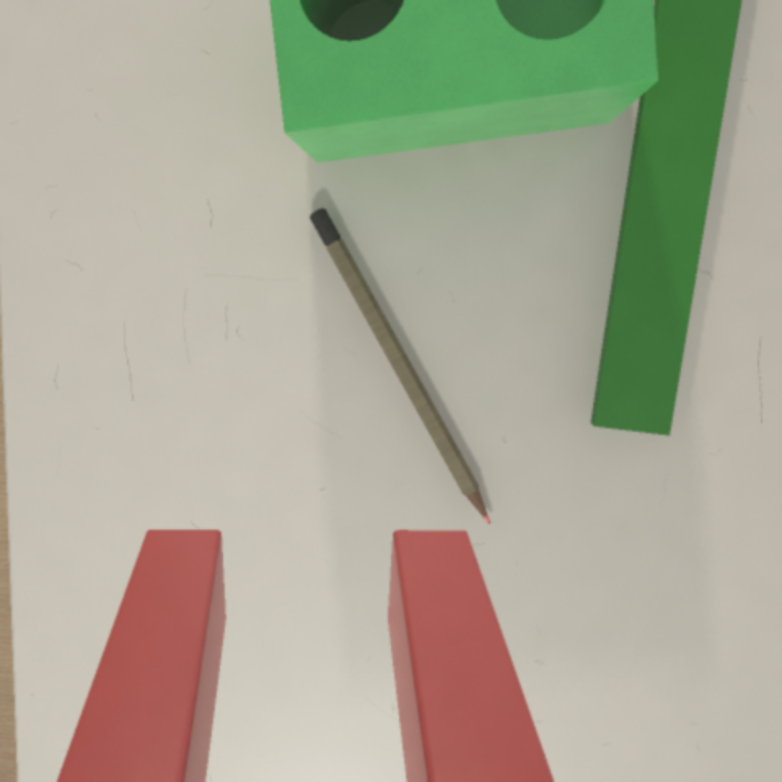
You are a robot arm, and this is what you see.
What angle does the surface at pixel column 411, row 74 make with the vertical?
~90 deg
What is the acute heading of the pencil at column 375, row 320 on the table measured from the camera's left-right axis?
~61 deg
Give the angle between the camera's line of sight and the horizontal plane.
~82 deg
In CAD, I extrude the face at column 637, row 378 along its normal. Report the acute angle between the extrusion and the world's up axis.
~0 deg
